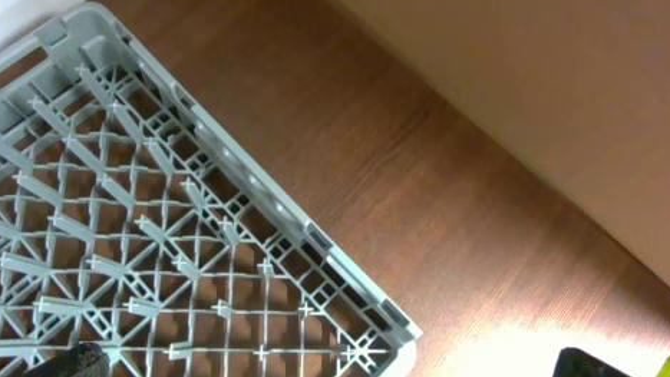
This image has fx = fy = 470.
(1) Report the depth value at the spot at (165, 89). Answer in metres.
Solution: Its depth is about 0.484 m.
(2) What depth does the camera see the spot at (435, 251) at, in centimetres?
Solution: Close to 52.9 cm.
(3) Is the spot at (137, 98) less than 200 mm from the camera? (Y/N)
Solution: N.
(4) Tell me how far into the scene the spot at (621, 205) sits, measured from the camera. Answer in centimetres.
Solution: It's 50.6 cm away.
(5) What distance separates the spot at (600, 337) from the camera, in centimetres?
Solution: 51.7 cm.
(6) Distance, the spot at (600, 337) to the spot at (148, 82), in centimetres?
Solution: I'd say 58.0 cm.
